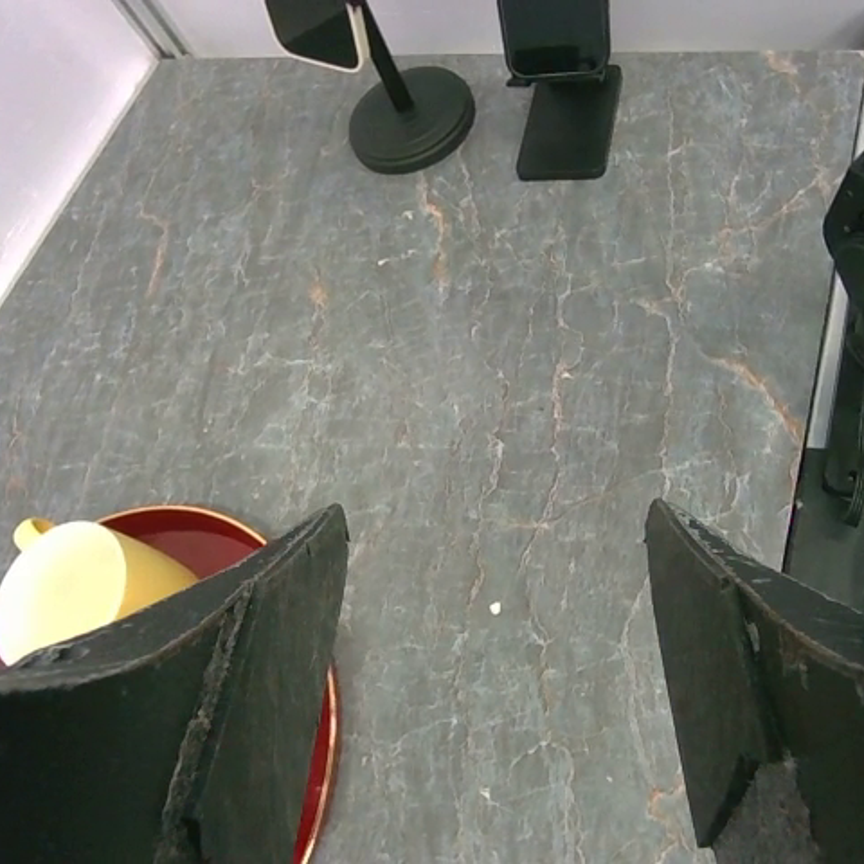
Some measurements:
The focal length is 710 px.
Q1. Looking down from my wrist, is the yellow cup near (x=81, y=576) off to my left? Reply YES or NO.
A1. YES

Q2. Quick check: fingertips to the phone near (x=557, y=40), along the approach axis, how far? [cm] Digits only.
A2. 44.0

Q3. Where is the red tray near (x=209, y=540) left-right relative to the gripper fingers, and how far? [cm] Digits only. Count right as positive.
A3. -19.9

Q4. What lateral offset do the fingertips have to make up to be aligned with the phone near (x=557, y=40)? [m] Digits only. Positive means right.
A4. 0.038

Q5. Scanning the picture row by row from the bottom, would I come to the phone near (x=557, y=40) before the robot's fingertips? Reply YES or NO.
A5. NO

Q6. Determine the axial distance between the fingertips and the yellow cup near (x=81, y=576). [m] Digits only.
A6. 0.098

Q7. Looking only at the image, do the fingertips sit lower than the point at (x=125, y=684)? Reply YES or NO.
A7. NO

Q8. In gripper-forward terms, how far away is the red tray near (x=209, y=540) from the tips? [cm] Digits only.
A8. 16.8

